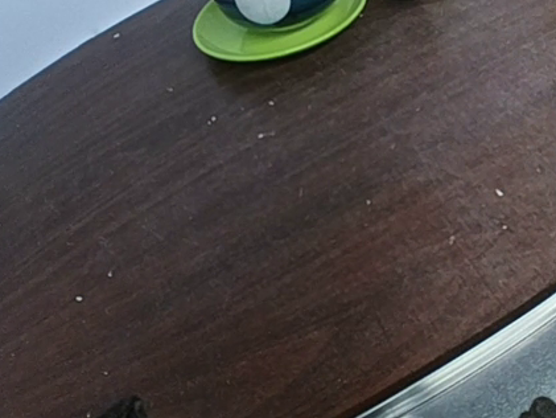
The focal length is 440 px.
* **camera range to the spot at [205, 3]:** 428 millimeters
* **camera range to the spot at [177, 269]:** 249 millimeters
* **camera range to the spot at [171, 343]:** 224 millimeters
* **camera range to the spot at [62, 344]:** 243 millimeters
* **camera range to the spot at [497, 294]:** 187 millimeters
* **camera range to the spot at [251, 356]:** 208 millimeters
